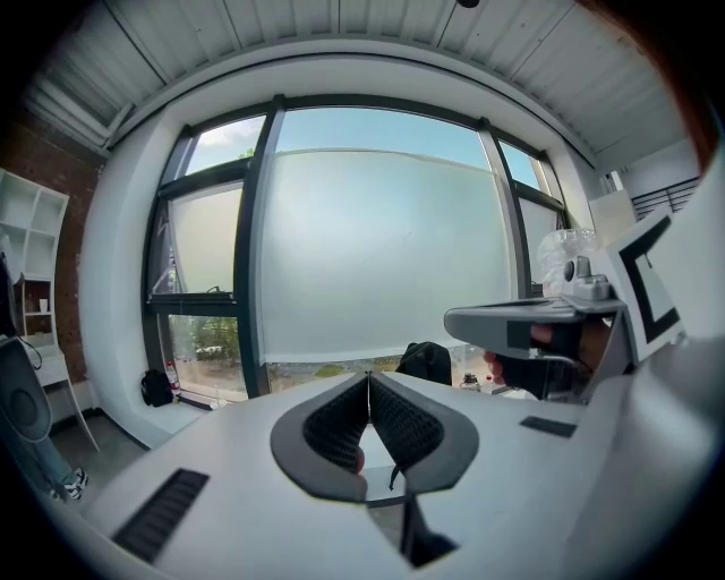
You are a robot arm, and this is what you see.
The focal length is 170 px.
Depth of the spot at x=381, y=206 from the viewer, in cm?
88.7 cm
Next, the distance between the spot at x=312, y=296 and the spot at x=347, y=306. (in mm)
187 mm
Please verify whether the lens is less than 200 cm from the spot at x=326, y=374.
Yes
